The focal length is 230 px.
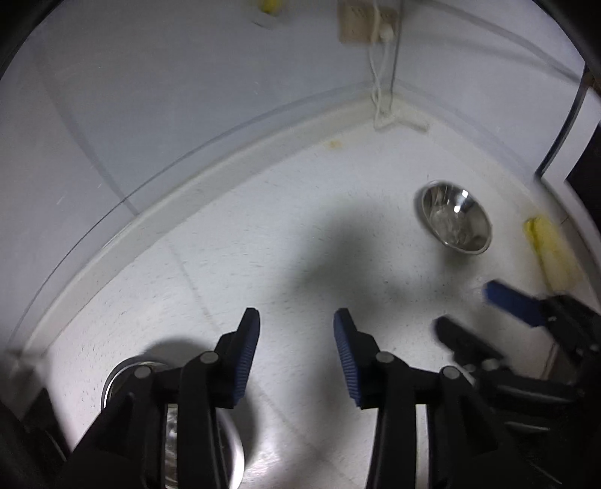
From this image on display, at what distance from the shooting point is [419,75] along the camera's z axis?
14.02 inches

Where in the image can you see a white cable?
[379,94]

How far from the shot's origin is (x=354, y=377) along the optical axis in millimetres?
78

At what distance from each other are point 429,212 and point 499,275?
0.15 m

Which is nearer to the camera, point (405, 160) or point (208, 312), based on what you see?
point (208, 312)

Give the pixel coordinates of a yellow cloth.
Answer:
[550,256]

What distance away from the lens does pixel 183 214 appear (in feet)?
1.04

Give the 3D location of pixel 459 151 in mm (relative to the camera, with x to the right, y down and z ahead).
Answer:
(343, -230, 394)

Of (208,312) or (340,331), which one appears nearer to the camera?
(340,331)

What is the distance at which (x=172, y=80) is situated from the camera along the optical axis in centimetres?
17.3

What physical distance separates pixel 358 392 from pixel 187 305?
0.26 metres

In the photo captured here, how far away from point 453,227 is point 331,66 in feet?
1.07

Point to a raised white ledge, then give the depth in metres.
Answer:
(210,180), 0.314 metres

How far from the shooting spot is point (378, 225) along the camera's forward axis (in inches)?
12.27

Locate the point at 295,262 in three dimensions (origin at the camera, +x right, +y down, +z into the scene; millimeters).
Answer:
(-10, 8, 288)

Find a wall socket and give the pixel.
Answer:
(366, 20)

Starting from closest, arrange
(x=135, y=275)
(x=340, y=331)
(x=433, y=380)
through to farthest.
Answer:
(x=433, y=380), (x=340, y=331), (x=135, y=275)

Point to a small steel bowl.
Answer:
(456, 220)

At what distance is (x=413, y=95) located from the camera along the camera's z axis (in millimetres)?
399

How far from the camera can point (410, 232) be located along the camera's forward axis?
0.31 meters

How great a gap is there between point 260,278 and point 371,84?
0.43 metres

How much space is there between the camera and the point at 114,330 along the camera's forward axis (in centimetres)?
24.9
